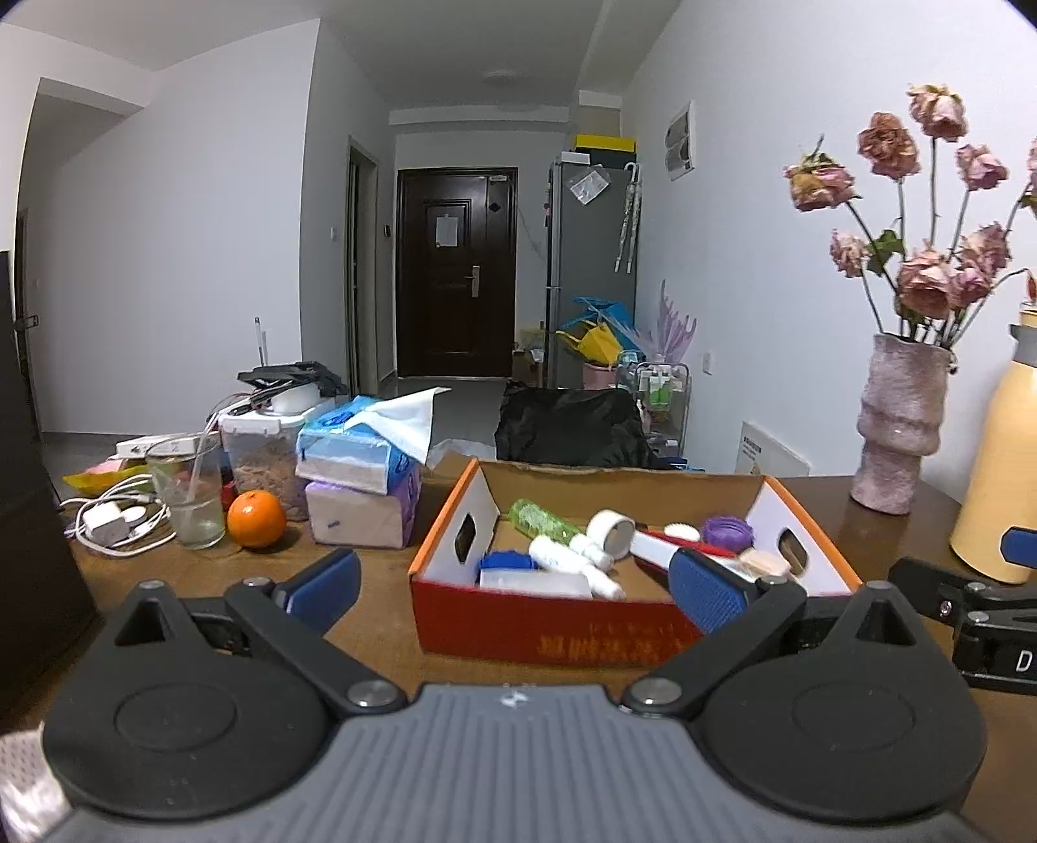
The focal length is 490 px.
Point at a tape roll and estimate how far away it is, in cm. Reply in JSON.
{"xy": [610, 528], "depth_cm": 43.8}
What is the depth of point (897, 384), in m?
0.483
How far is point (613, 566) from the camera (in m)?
0.444
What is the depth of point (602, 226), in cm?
282.5
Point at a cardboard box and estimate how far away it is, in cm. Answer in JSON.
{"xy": [642, 630], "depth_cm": 29.5}
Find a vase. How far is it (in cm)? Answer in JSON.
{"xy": [905, 390], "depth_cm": 47.4}
